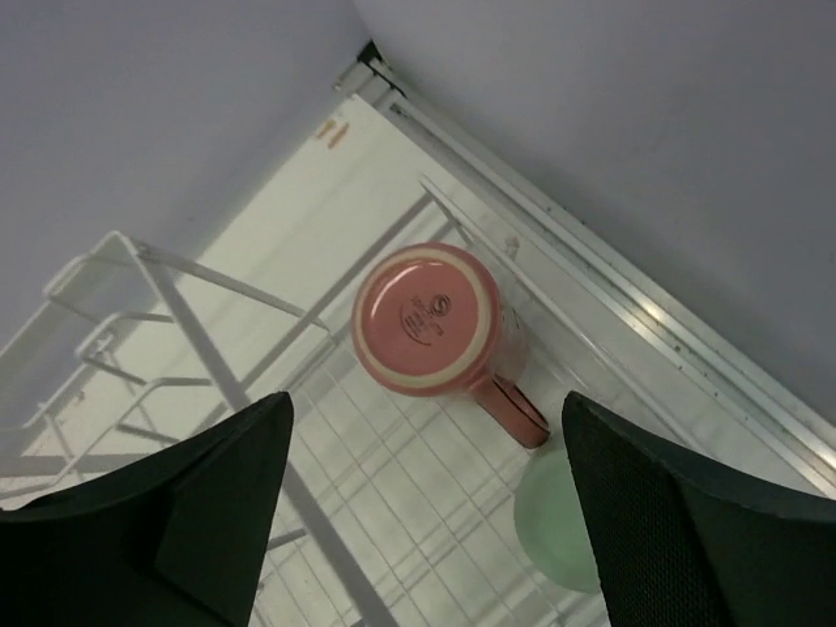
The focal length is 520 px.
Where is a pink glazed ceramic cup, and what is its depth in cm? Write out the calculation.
Pixel: (436, 332)
Edge pixels: (441, 394), (491, 276)
Span in pixels = sqrt((491 - 441)**2 + (394 - 276)**2) = 128 px
True span ~ 6.7 cm
Distance from the camera = focal length * true span / span in pixels = 520 * 6.7 / 128 = 27.2 cm
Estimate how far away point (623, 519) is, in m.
0.091
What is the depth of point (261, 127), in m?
0.535
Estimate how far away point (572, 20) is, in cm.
24.6
